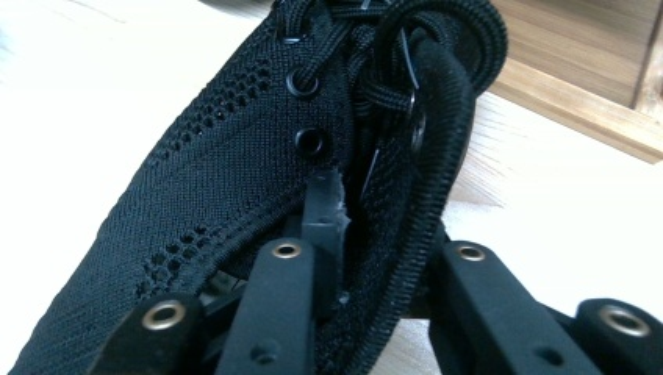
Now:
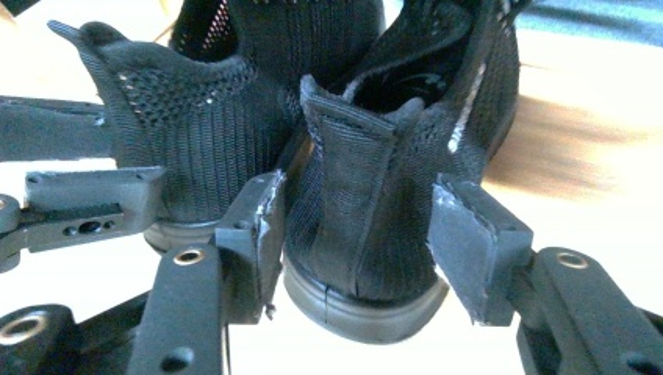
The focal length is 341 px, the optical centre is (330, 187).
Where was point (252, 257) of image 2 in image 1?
moved
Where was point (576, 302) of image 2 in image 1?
on the gripper
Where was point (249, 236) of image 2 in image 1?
moved
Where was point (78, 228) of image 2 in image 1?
moved
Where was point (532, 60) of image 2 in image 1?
out of view
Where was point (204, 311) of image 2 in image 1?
on the gripper
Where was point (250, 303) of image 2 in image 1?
moved
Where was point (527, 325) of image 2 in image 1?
on the gripper
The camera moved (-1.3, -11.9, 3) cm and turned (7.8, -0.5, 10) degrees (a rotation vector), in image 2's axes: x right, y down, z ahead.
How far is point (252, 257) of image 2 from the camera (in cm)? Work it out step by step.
Match in image 1: it moved, so can't triangulate
Depth: about 7.6 cm
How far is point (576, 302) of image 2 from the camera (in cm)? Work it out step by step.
Match in image 1: it moves with the camera, so can't triangulate
Depth: about 5.7 cm
